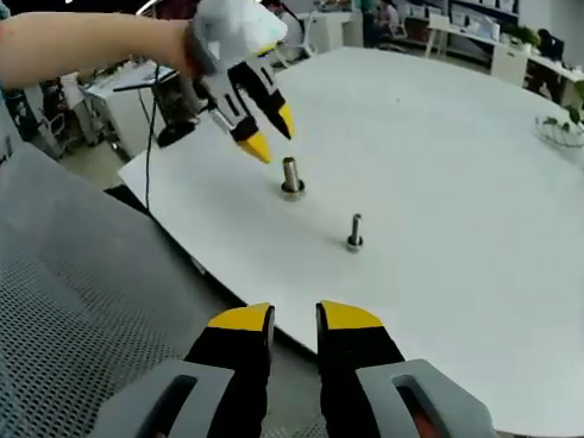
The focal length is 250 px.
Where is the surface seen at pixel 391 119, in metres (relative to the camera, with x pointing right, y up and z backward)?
(0.231, 0.221, -0.511)

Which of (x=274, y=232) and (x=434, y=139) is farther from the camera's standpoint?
(x=434, y=139)

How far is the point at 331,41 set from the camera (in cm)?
315.9

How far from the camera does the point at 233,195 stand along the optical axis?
41.2 cm

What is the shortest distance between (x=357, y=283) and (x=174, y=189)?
37.2 cm

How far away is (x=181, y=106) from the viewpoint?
2.306 m

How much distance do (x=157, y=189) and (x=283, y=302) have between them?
356mm

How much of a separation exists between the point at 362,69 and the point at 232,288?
0.852m

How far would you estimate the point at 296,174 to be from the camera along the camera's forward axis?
1.194ft

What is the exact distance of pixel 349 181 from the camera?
39.5 centimetres

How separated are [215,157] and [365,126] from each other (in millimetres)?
328

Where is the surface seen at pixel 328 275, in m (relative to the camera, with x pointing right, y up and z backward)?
(0.044, -0.068, -0.294)

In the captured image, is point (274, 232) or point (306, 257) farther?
point (274, 232)

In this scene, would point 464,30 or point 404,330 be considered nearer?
point 404,330

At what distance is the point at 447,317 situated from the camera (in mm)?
230

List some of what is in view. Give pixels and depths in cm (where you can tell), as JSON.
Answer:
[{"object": "grey mesh chair", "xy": [63, 312]}, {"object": "flanged stud", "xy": [292, 177], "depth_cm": 36.5}, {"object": "thin stud", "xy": [355, 232], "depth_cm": 29.7}]

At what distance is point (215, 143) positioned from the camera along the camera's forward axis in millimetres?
542

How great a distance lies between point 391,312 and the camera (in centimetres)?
25.0
